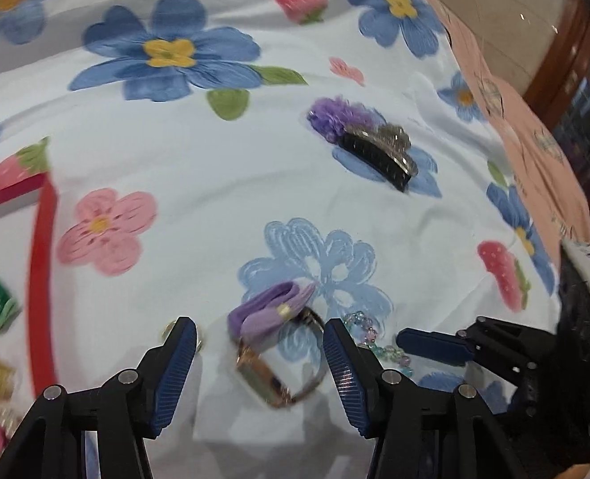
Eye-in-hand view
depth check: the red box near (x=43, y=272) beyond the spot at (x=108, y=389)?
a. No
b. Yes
b

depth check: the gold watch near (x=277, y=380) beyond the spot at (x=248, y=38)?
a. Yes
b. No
b

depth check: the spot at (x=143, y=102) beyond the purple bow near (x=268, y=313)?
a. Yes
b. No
a

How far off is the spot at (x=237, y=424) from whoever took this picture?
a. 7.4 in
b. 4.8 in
b

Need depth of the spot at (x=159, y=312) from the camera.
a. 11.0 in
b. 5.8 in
b

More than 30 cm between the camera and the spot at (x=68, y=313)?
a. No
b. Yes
a

